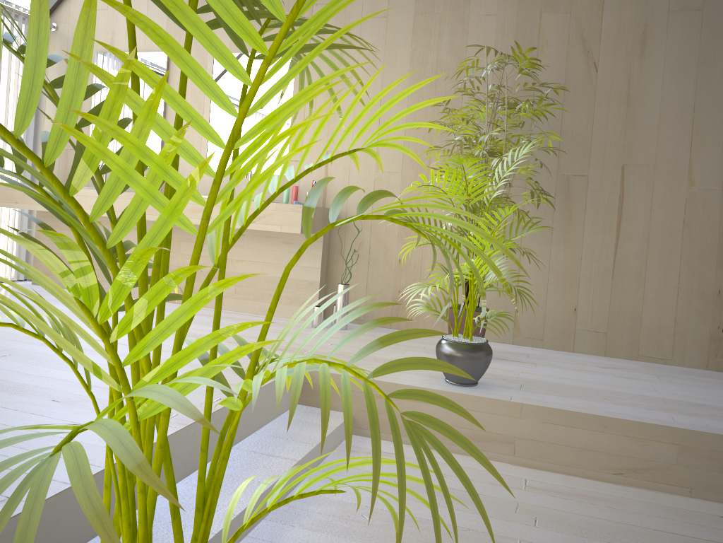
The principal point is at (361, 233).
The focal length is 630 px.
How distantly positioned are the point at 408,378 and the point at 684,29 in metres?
2.63

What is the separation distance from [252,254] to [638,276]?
2.50 meters

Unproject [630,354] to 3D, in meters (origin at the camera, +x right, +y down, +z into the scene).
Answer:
(1.62, 0.72, 3.75)

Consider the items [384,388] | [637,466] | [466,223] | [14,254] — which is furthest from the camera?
[14,254]

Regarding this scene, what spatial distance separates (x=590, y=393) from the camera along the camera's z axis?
2.88 m

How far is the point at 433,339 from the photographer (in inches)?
155

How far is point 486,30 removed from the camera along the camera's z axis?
4006 mm

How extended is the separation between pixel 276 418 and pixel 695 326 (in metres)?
2.52

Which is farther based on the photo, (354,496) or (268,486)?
(354,496)

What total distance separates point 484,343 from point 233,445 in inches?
45.8

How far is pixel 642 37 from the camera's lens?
12.2 feet

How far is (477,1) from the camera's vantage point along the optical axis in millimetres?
4021

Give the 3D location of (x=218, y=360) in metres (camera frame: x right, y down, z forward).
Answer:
(-0.14, 0.12, 0.60)

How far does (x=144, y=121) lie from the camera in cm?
55

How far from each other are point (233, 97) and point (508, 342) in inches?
101

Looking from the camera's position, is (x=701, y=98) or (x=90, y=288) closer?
(x=90, y=288)

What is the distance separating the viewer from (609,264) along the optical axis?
379 centimetres

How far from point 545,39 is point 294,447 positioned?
2897 mm

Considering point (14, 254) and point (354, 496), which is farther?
point (14, 254)

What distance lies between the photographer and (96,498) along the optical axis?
0.44 meters

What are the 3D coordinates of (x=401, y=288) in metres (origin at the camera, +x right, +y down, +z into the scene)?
(0.27, 0.36, 4.17)

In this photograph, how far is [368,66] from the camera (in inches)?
167

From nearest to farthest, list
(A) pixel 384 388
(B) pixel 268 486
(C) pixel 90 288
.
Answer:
(C) pixel 90 288 < (B) pixel 268 486 < (A) pixel 384 388
